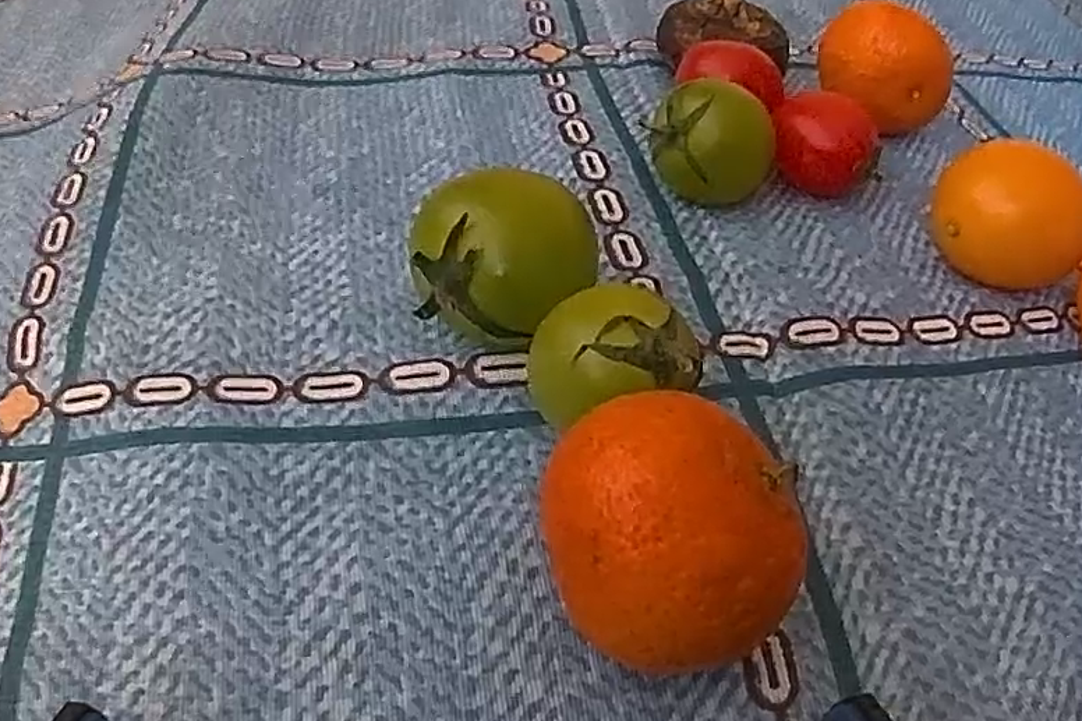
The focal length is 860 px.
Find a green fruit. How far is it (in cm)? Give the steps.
Position in the image: (502, 243)
Opposite edges: (409, 256), (597, 256)
Size in pixels = 597 - 409 = 188 px
Real size ~ 3.3 cm
Distance from the camera = focal length * real size / size in pixels = 860 * 3.3 / 188 = 15.1 cm
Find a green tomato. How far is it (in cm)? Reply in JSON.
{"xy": [711, 135], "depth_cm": 17.1}
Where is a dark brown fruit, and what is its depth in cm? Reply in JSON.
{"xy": [703, 16], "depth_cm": 21.2}
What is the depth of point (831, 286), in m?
0.167
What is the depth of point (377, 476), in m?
0.142
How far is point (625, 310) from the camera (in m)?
0.127
